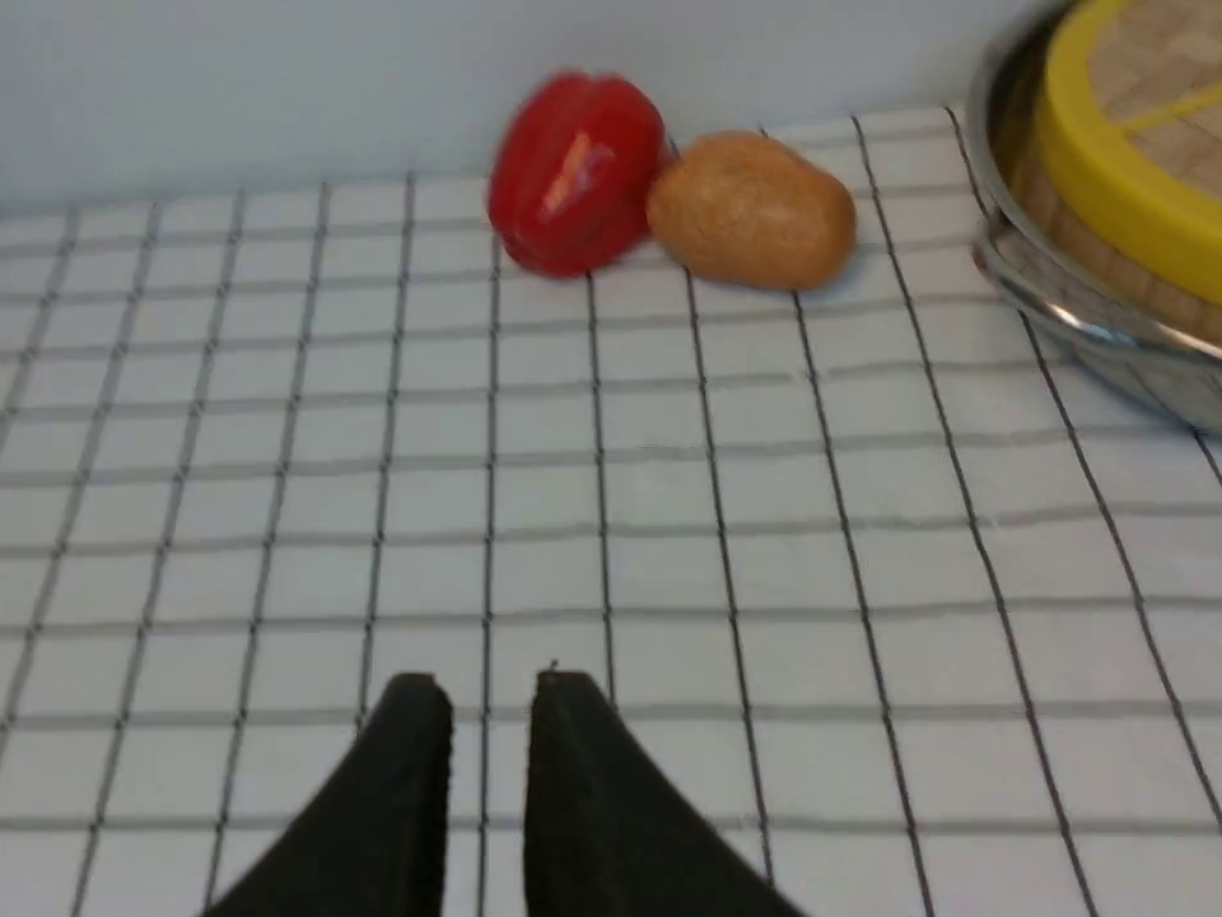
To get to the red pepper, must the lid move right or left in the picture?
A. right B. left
B
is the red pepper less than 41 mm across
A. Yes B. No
B
